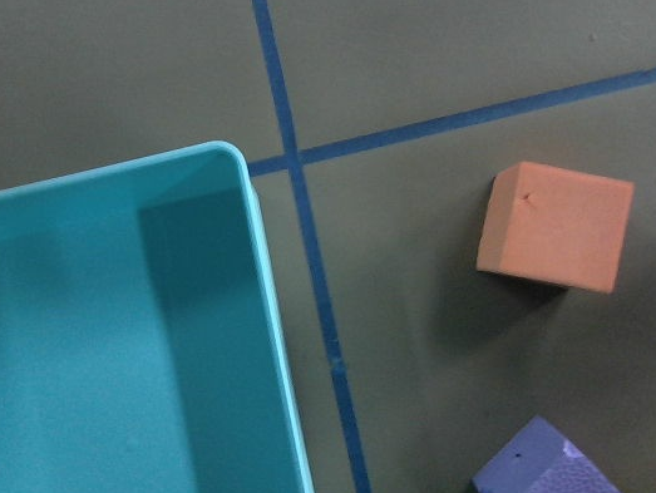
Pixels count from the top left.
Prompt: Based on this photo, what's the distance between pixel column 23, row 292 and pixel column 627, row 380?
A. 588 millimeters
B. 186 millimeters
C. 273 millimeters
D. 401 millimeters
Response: D

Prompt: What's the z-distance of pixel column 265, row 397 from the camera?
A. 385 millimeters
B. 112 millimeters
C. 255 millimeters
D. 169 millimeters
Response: A

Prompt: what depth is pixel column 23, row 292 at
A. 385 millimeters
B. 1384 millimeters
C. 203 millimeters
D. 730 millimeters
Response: A

